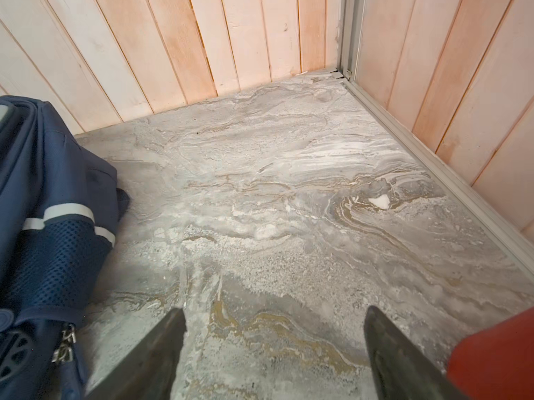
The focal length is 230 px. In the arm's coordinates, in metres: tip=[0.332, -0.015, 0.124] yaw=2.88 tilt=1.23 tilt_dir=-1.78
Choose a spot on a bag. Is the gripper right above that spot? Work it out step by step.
Bag: at (26, 198)
Spot straight below the gripper: (293, 367)
Gap right in the image ~ -0.220 m
Gap up in the image ~ 0.108 m
Image right, in the arm's axes = (cos(yaw), sin(yaw)) = (cos(2.88), sin(2.88)) = (-0.966, 0.259)
Image up, in the arm's axes = (-sin(yaw), cos(yaw)) = (-0.259, -0.966)
Move = gap right * image right + gap up * image up = -0.220 * (-0.966, 0.259) + 0.108 * (-0.259, -0.966) = (0.185, -0.161) m
Goal = tip + move = (0.332, -0.015) + (0.185, -0.161) = (0.517, -0.176) m
Distance to move = sqrt(0.185**2 + (-0.161)**2) = 0.245 m
Lined up (within 0.02 m)? 0.245 >= 0.02, so no
